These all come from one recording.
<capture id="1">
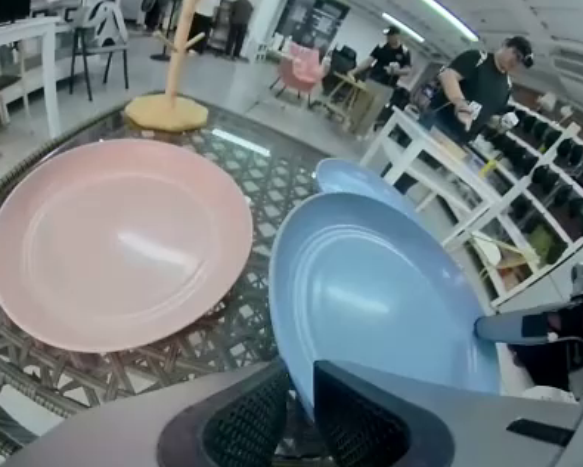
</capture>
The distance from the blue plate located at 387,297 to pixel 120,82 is 3.019 meters.
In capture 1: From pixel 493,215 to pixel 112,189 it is 3.238 meters.
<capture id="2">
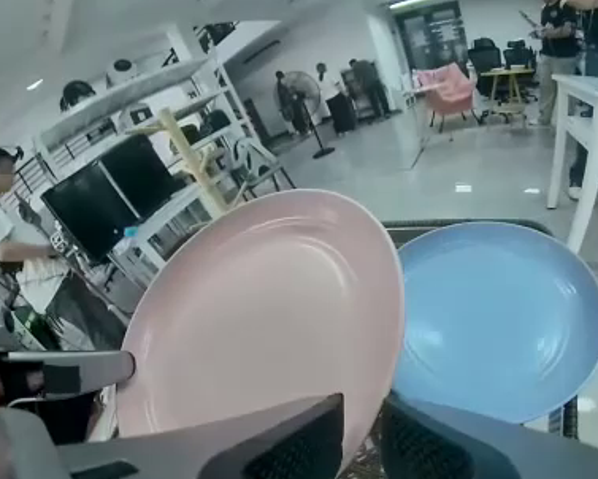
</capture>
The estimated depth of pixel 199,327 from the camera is 0.184 meters.
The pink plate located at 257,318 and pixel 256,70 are 6.267 meters apart.
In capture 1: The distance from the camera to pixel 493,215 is 2.129 meters.
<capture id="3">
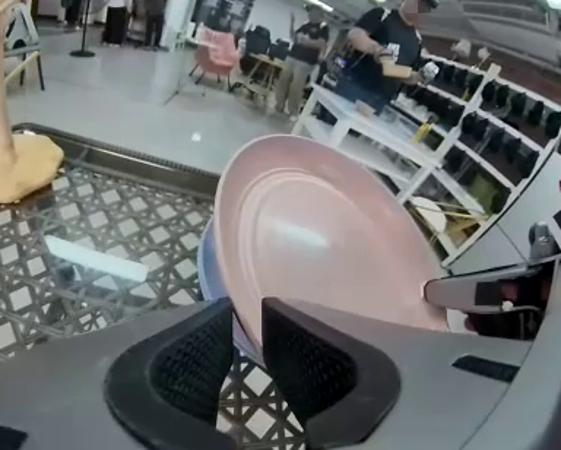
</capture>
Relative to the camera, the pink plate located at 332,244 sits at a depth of 0.185 meters.
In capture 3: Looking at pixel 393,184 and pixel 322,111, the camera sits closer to pixel 322,111.
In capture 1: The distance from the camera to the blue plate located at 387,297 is 0.177 meters.
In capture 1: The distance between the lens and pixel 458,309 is 0.205 meters.
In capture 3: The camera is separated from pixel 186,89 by 2.345 meters.
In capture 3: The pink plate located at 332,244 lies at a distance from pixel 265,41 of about 4.003 meters.
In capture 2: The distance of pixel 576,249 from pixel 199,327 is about 1.328 meters.
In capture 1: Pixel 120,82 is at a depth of 1.820 meters.
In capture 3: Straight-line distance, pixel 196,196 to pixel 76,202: 0.178 meters.
